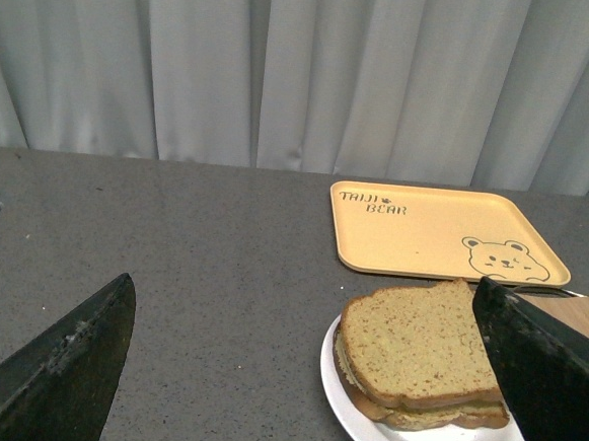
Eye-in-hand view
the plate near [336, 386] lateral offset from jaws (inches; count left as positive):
-2.1
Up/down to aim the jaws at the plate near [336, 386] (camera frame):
down
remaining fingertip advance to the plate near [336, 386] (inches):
6.1
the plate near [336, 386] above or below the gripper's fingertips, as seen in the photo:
below
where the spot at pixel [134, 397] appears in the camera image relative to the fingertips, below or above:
below
